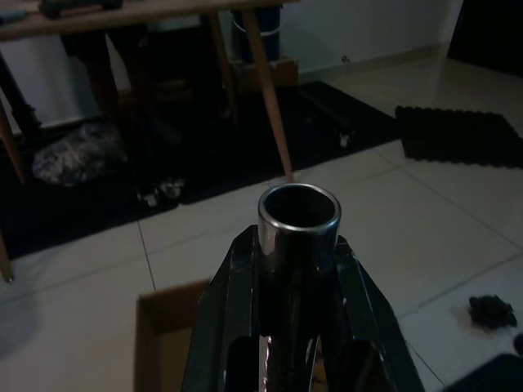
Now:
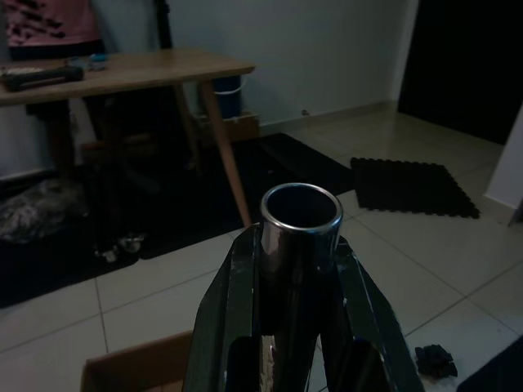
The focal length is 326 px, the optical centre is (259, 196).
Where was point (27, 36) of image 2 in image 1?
out of view
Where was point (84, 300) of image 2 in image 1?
[129, 241]
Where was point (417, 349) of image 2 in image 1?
[471, 298]
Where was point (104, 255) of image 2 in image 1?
[145, 198]
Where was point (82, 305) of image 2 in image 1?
[127, 245]
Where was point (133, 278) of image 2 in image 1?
[175, 222]
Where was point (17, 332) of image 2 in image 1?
[70, 268]
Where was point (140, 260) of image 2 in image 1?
[180, 205]
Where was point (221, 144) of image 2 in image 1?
[265, 84]
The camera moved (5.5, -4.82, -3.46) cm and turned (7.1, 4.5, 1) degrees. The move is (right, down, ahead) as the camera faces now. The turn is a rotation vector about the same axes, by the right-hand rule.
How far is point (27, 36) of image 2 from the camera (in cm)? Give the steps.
Same point in image 1: out of view, so can't triangulate
Depth by eye: about 107.4 cm
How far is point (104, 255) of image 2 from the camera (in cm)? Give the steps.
Same point in image 1: (145, 198)
Lens distortion: small
With the camera's turn undone = (145, 198) rotated by (-7.1, -4.5, -1) degrees = (115, 242)
Parallax in y = 242 - 255 = -13 px
Pixels from centre = 242 - 196 = 46 px
Depth = (focal length * move down - pixels from centre * move ahead) / parallax = (326 * (-4.82) - 46 * (-3.46)) / (-13) = (-1571.32 - (-159.16)) / (-13) = -1412.16 / (-13) = 108.6 cm
